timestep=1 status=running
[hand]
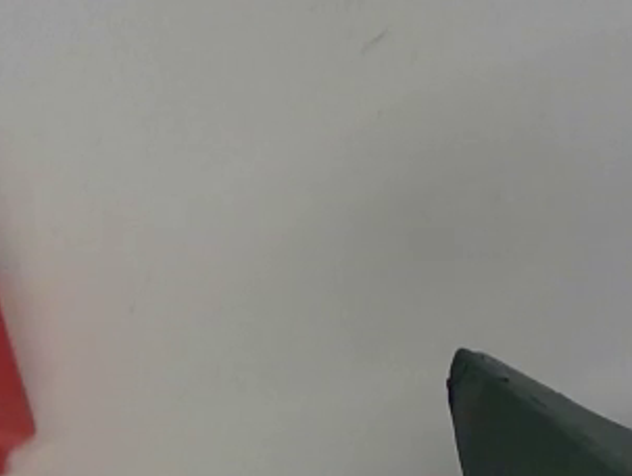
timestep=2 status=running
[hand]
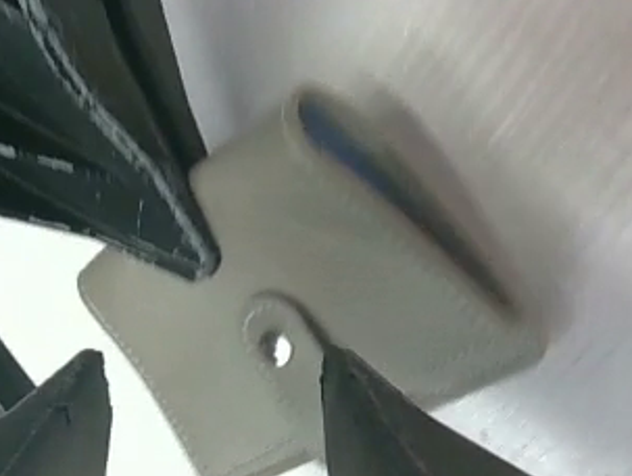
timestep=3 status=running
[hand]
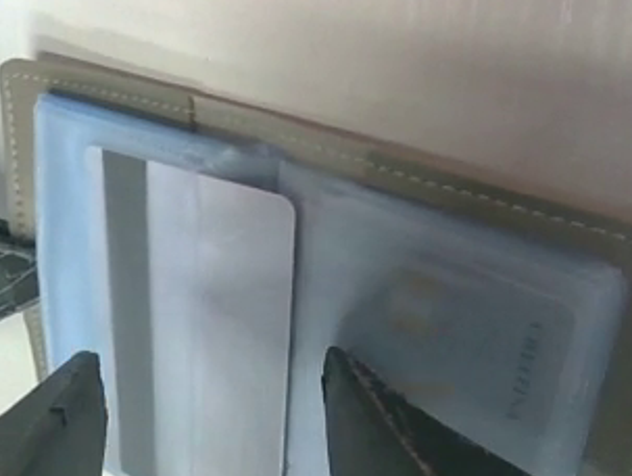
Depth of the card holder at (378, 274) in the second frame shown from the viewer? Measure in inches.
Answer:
7.3
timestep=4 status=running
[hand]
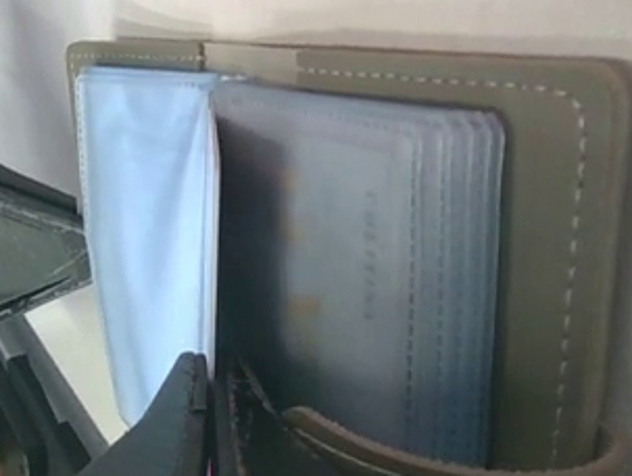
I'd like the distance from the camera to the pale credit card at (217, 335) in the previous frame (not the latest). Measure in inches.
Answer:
7.0
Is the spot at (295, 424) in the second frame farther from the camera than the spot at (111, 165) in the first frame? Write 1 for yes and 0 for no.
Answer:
0
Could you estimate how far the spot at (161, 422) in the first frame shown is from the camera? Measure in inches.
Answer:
14.2
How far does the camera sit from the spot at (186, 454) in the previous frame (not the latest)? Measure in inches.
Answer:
7.8
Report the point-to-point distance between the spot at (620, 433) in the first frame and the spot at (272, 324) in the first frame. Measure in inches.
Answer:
10.1
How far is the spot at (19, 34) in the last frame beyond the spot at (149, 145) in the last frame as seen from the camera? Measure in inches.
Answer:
5.0
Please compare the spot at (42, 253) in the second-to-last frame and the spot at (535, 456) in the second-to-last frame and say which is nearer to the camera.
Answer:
spot at (535, 456) in the second-to-last frame
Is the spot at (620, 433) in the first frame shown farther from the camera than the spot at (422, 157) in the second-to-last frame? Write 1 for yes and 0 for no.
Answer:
0
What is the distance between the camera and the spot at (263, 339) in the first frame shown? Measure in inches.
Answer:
14.0
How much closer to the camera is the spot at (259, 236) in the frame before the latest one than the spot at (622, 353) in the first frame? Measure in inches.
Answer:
5.6
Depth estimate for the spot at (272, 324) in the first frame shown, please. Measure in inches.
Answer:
14.0
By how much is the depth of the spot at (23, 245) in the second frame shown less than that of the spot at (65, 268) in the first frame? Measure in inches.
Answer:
5.2
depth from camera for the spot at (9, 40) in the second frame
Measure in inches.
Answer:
6.1
